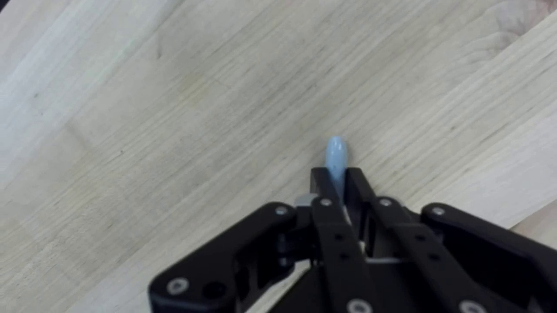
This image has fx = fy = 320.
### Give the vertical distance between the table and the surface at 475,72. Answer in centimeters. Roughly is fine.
Its height is 0 centimetres.

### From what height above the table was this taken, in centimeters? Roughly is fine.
The camera is at 18 centimetres.

